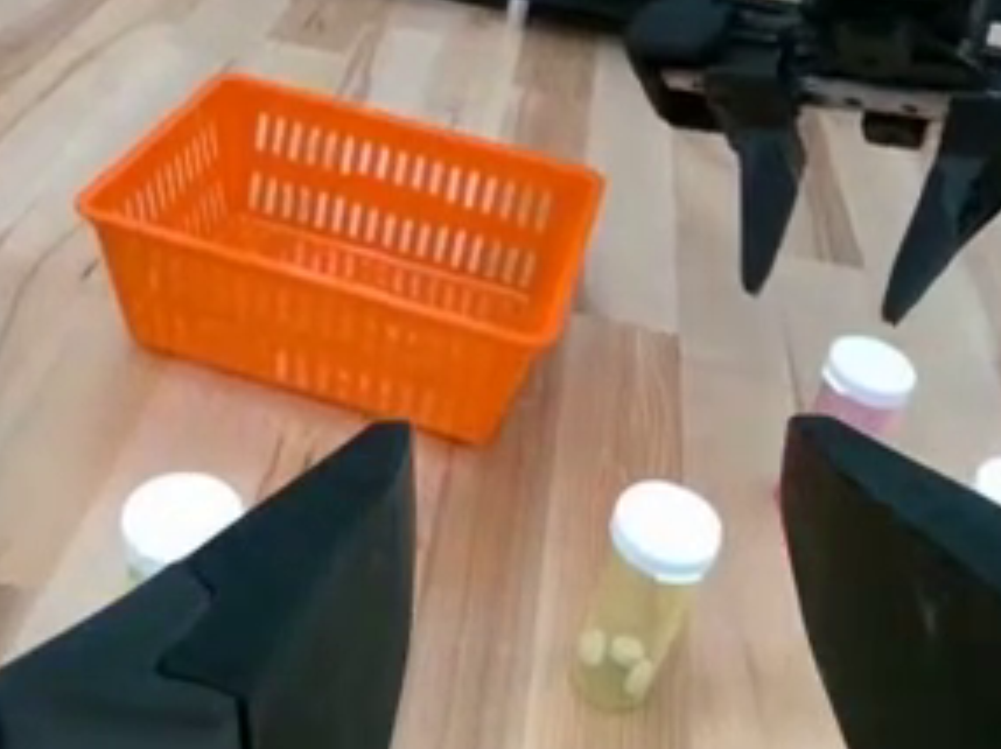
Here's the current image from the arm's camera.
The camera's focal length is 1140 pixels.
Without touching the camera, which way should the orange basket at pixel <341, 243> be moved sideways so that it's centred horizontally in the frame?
right
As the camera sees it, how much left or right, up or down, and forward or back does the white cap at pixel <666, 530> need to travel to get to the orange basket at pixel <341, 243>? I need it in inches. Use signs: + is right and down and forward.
[-4.1, -2.9, 6.9]
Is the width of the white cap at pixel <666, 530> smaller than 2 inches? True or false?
True
